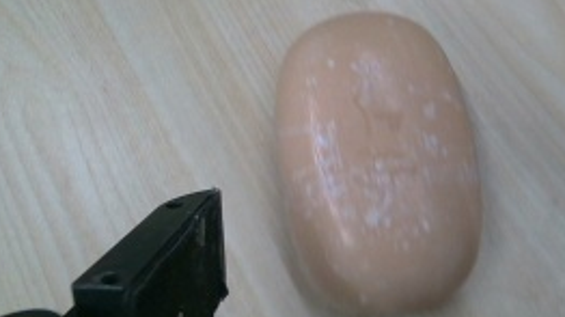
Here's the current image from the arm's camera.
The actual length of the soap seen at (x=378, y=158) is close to 8.9 centimeters.
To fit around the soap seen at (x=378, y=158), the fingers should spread 5.7 centimeters.
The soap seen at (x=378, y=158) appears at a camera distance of 12.9 centimeters.
